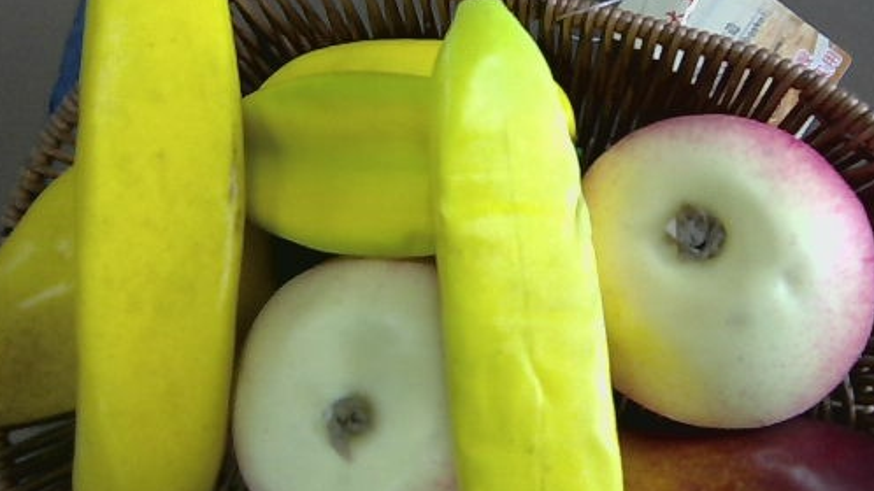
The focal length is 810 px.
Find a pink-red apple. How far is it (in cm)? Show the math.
Pixel: (734, 242)
Edges: (714, 115), (761, 425)
Size in pixels = √((761 − 714)² + (425 − 115)²) = 314 px
True size ≈ 7.5 cm
Depth = focal length × true size / size in pixels = 810 × 7.5 / 314 = 19.3 cm
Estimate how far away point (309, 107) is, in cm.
21.4
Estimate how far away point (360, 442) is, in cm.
19.5
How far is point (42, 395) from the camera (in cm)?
20.6
